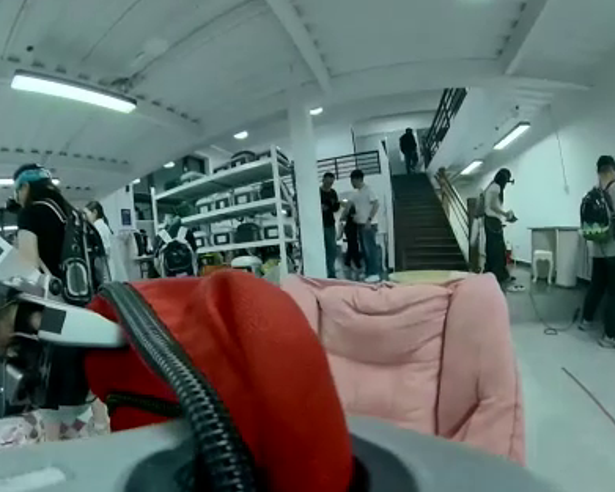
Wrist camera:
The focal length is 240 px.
Ranking the point at column 87, row 316 and the pink chair at column 427, row 352 by depth, the farther comes out as the pink chair at column 427, row 352.
The distance from the camera to the point at column 326, row 74 comes out to 8 ft.
Looking at the point at column 66, row 359 and the point at column 298, row 98, the one further back is the point at column 298, row 98.
Out of the point at column 208, row 197 and the point at column 480, row 310, the one further from the camera is the point at column 208, row 197.
The point at column 187, row 212 appears at a camera distance of 10 ft.
